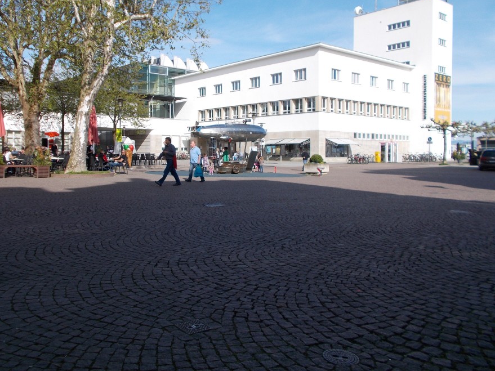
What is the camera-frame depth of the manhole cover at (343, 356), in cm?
313.1
